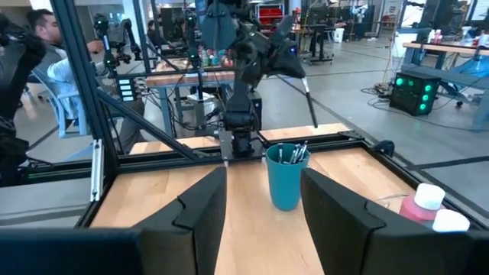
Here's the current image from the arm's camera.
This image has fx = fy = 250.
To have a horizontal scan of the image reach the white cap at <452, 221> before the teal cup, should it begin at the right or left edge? right
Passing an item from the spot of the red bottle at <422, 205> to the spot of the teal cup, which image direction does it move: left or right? left
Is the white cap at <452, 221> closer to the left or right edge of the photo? right
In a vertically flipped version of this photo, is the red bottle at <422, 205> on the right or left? right
